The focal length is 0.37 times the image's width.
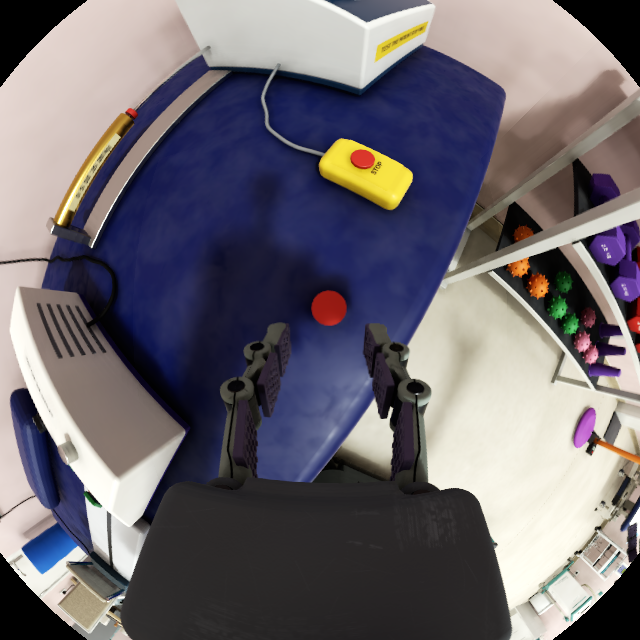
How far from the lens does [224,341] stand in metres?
0.226

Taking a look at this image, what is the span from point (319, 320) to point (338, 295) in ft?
0.085

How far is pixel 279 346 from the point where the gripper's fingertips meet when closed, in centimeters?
2.9

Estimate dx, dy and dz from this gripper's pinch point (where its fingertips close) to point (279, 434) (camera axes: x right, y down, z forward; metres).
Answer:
(-0.046, 0.098, 0.084)

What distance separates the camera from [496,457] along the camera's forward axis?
2.615 feet

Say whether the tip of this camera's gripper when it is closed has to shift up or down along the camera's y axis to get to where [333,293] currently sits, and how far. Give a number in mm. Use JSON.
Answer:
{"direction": "up", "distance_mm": 41}

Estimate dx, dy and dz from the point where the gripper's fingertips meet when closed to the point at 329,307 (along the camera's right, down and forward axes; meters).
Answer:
(0.004, -0.030, 0.057)

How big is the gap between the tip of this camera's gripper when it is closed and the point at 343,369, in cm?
8.8

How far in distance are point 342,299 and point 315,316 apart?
2.6 cm

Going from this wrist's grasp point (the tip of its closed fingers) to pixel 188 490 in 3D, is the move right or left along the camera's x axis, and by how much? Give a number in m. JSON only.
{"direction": "left", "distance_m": 0.034}

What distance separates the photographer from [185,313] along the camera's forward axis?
229 millimetres

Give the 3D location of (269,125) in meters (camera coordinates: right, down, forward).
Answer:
(-0.063, -0.243, 0.224)

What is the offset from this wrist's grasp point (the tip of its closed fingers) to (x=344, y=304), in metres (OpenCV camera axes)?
(0.016, -0.032, 0.057)

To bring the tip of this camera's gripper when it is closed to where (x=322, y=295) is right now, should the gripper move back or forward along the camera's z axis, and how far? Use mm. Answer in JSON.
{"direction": "forward", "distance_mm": 58}

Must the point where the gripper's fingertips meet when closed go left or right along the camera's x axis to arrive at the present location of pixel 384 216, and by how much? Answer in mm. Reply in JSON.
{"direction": "right", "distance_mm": 61}

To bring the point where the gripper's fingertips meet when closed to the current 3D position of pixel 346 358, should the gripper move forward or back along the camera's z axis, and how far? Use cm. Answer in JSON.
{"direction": "forward", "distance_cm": 8.2}

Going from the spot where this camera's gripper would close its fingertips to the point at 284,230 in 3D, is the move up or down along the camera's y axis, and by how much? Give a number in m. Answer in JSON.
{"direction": "up", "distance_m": 0.109}

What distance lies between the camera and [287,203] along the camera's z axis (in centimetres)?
22.5

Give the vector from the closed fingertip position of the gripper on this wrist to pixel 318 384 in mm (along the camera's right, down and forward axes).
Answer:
(-5, 42, 83)

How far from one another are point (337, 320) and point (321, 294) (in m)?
0.025
